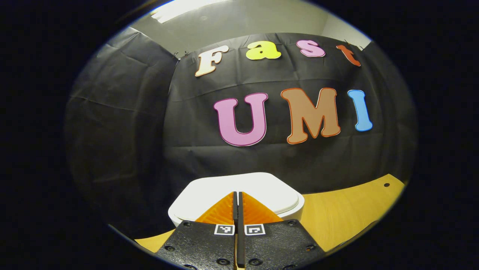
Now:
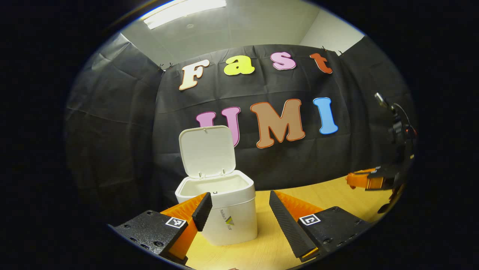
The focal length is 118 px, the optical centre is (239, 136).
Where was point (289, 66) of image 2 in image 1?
[318, 54]
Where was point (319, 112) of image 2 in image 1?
[354, 105]
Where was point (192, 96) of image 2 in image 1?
[210, 82]
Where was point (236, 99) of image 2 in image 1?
[262, 84]
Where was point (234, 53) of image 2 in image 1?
[255, 39]
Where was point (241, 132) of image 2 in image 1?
[268, 123]
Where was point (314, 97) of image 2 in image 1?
[348, 89]
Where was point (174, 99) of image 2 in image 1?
[189, 86]
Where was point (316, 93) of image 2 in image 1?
[349, 84]
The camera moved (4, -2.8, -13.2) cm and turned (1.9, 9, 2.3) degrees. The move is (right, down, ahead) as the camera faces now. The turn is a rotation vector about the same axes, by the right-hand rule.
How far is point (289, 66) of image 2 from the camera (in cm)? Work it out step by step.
Same point in image 1: (318, 54)
Lens distortion: too large to triangulate
Depth: about 66.3 cm
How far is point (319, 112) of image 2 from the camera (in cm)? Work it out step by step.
Same point in image 1: (354, 105)
Lens distortion: too large to triangulate
Depth: about 62.9 cm
